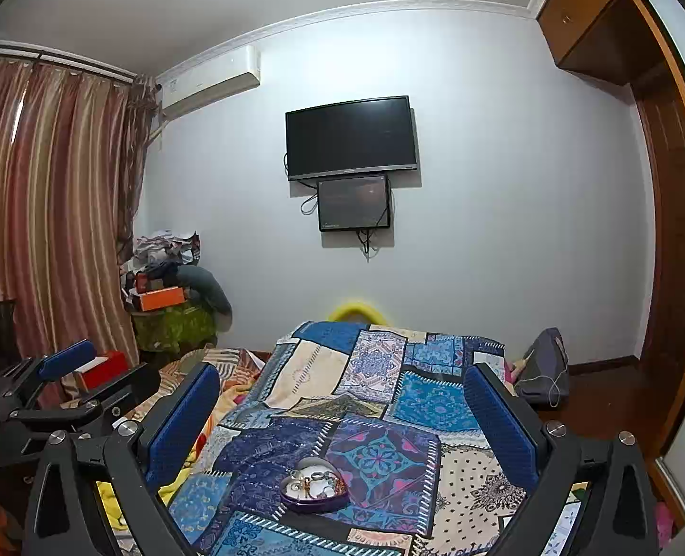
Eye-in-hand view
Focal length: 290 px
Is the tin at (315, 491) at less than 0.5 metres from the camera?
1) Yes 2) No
1) Yes
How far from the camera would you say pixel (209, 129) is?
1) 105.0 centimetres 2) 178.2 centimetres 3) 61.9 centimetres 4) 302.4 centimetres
2) 178.2 centimetres
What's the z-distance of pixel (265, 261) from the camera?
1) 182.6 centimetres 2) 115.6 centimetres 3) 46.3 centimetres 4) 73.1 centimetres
1) 182.6 centimetres
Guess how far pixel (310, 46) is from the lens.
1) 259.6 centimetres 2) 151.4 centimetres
2) 151.4 centimetres
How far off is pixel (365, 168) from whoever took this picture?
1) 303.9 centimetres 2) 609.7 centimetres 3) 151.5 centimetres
3) 151.5 centimetres
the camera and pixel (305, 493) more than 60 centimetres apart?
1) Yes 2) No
2) No
